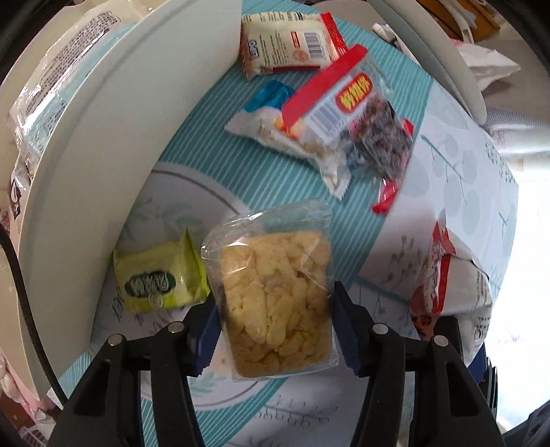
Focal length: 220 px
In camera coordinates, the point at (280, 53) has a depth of 5 in.
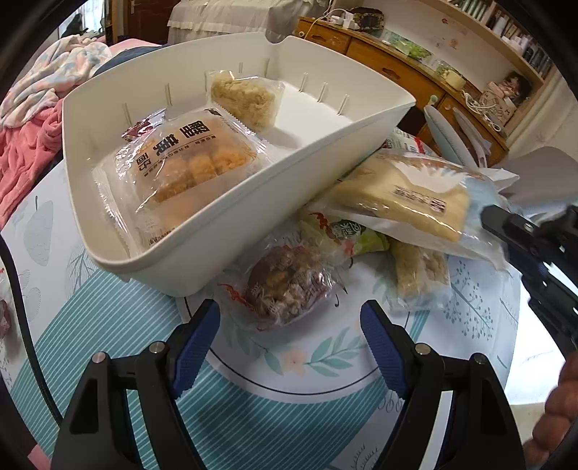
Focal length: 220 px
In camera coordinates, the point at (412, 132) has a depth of 33 in.
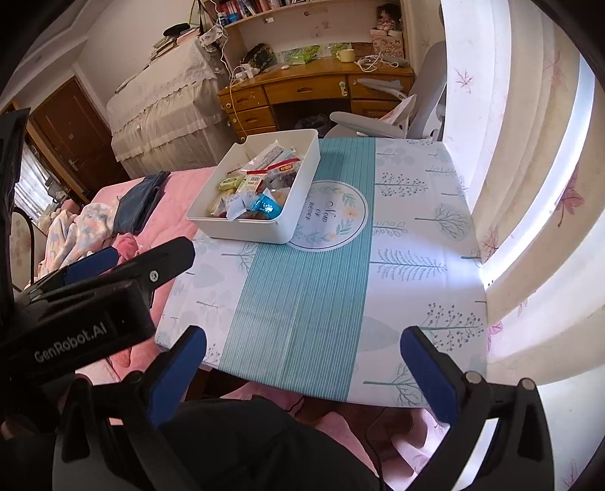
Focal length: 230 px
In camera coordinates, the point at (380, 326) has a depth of 14 in.
